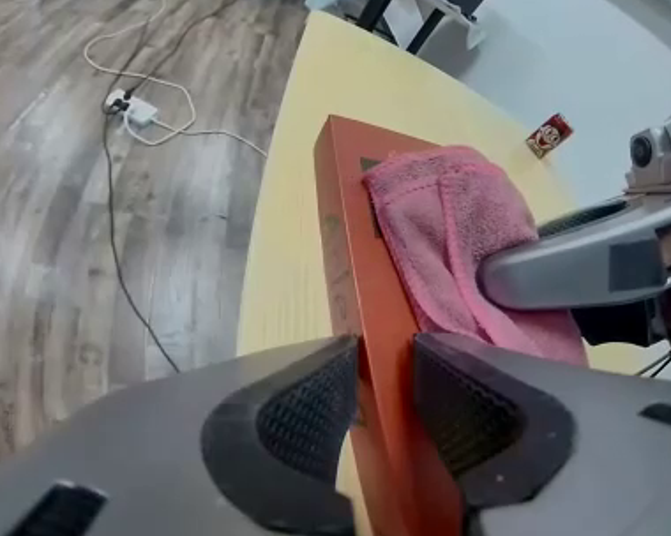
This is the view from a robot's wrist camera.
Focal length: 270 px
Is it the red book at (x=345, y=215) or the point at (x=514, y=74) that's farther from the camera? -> The point at (x=514, y=74) is the farther one.
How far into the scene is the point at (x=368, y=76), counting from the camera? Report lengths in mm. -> About 256 mm.
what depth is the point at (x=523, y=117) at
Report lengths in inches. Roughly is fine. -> About 37 in.
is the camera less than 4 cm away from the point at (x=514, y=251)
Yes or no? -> no
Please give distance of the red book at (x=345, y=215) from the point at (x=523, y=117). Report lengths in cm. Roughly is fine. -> About 139 cm, straight-line.
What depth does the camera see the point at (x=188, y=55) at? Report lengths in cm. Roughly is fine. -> I'd say 103 cm.
